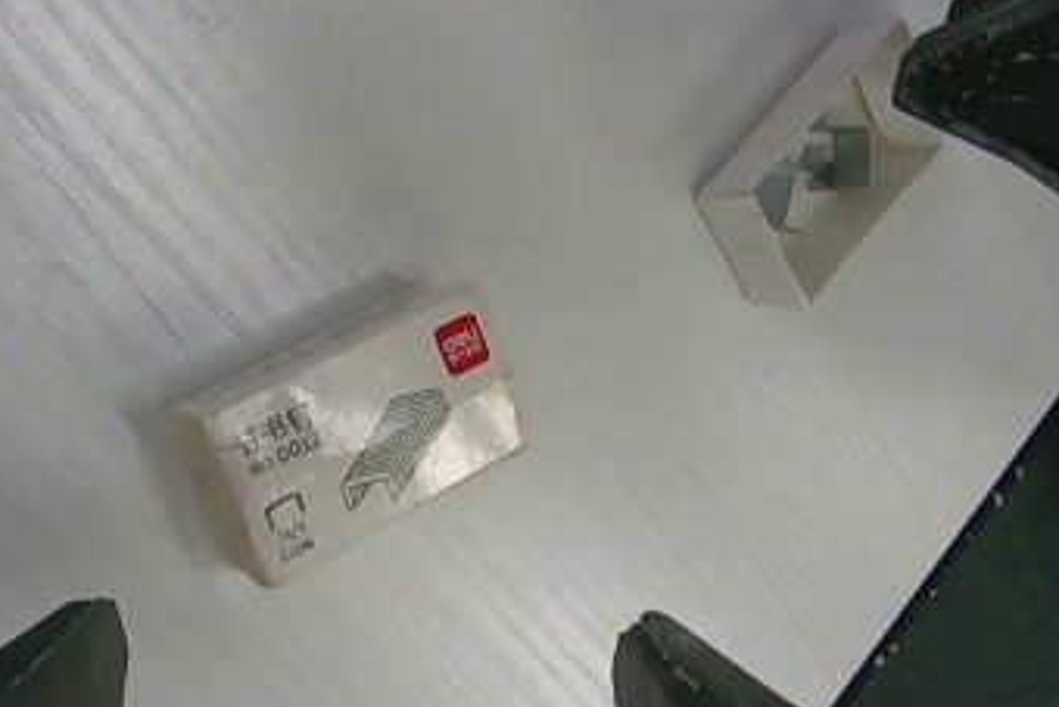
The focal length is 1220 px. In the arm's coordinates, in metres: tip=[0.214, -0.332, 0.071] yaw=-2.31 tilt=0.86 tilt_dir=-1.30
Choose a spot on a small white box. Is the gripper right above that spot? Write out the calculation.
Small white box: at (378, 415)
Where the gripper would land: (183, 554)
Gap right in the image ≈ 0.026 m
Gap up in the image ≈ 0.022 m
Image right, in the arm's axes = (cos(yaw), sin(yaw)) = (cos(-2.31), sin(-2.31)) = (-0.674, -0.739)
Image up, in the arm's axes = (-sin(yaw), cos(yaw)) = (0.739, -0.674)
Move = gap right * image right + gap up * image up = 0.026 * (-0.674, -0.739) + 0.022 * (0.739, -0.674) = (-0.001, -0.034) m
Target = tip + move = (0.214, -0.332) + (-0.001, -0.034) = (0.213, -0.366) m
Length of the move = sqrt((-0.001)^2 + (-0.034)^2) = 0.034 m
Lined up (within 0.02 m)? 0.034 >= 0.02, so no
